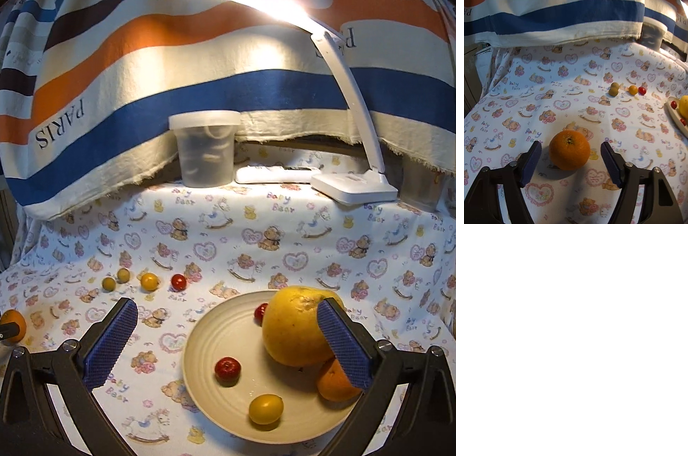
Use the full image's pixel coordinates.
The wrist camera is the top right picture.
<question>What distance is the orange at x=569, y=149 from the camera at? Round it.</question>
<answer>Its depth is about 10 cm.</answer>
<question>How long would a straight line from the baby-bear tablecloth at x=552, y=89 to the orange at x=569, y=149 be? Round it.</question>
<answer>Approximately 18 cm.</answer>
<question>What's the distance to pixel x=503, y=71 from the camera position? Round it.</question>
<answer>Its depth is about 26 cm.</answer>
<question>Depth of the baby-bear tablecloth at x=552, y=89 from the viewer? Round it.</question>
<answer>Roughly 25 cm from the viewpoint.</answer>
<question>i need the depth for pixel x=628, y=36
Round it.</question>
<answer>About 19 cm from the camera.</answer>
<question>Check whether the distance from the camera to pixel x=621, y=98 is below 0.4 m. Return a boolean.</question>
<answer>True</answer>
